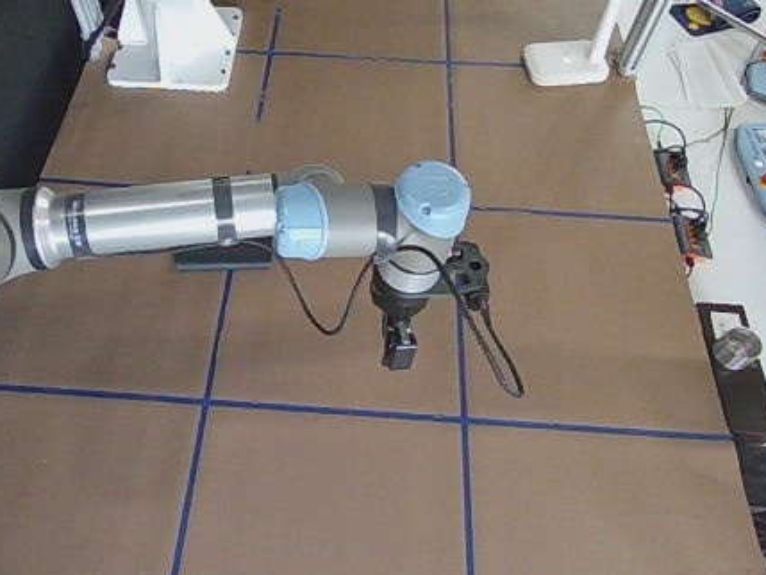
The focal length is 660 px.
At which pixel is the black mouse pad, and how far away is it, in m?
(220, 256), 1.151 m
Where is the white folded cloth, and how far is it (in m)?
(702, 74), 1.583 m
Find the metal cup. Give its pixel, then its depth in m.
(736, 349), 1.084 m
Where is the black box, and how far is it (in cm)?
(745, 395), 106.8 cm
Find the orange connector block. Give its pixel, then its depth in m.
(688, 216), 1.300 m
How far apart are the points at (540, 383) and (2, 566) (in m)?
0.816
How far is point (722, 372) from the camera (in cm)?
107.2
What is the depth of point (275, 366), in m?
1.058
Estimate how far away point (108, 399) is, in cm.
102.8
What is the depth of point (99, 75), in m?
1.439
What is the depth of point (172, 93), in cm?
140.8
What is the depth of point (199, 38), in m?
1.419
